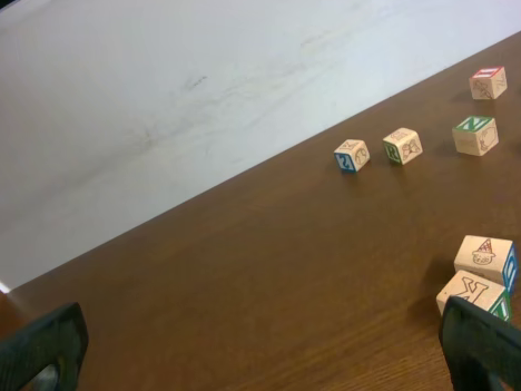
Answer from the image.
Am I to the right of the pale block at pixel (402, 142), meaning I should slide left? No.
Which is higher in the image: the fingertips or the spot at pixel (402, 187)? The spot at pixel (402, 187) is higher in the image.
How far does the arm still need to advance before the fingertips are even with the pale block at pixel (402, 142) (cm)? Close to 33.6 centimetres.
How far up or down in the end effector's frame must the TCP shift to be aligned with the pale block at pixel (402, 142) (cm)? Move 6.2 centimetres down.
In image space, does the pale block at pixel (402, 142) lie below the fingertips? No.
